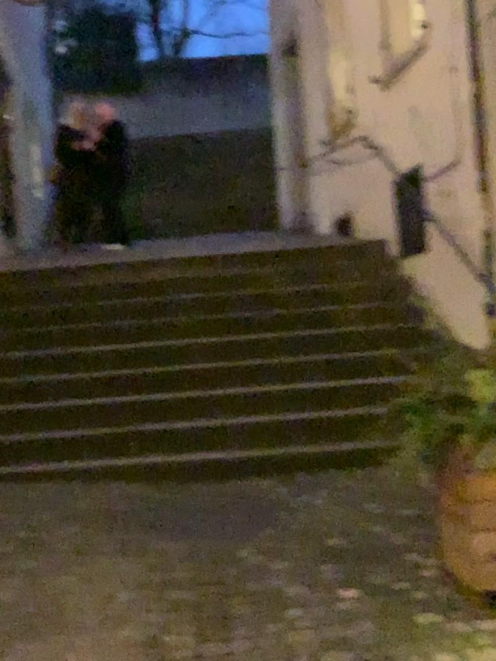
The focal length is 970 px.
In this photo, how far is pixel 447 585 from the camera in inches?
134

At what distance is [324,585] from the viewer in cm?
362

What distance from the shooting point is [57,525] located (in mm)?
4512

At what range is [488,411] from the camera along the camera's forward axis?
322 centimetres

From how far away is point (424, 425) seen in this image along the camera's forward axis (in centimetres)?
333

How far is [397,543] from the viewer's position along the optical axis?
400 cm

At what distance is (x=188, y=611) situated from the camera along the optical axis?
11.3 ft
